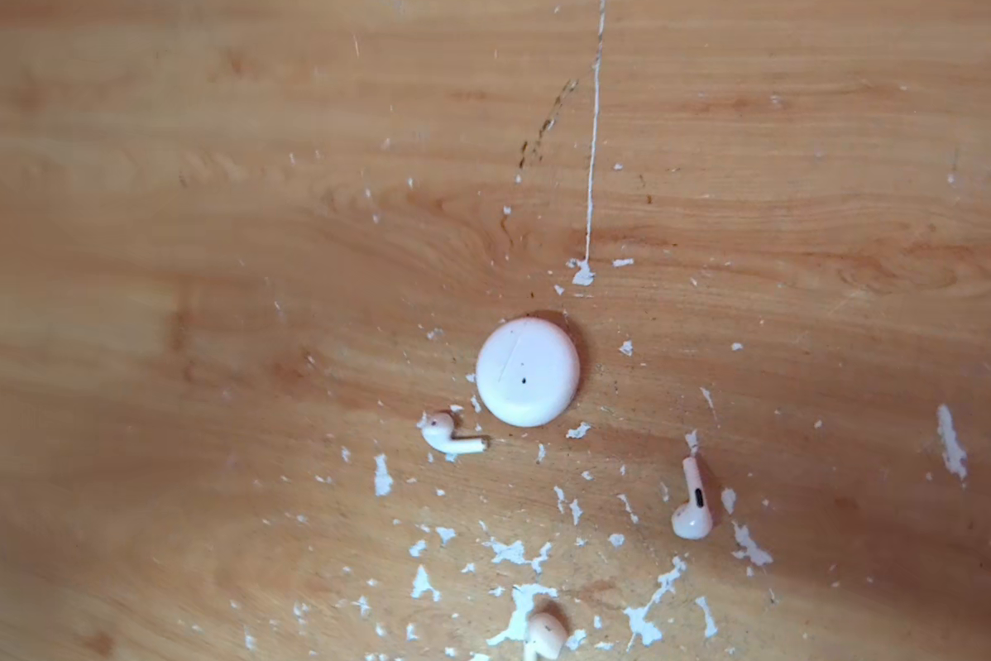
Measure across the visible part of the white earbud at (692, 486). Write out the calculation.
Real size ≈ 3.3 cm
Opposite edges: (692, 457), (692, 539)
Size in pixels = 539 − 457 = 82 px
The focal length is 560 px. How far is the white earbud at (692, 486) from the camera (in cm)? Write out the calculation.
Distance from the camera = focal length × real size / size in pixels = 560 × 3.3 / 82 = 22.5 cm
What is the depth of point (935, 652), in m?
0.213
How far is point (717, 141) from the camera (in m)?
0.287
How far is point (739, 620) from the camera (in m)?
0.231
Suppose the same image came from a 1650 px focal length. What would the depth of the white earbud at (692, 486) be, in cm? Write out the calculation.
Distance from the camera = focal length × real size / size in pixels = 1650 × 3.3 / 82 = 66.4 cm
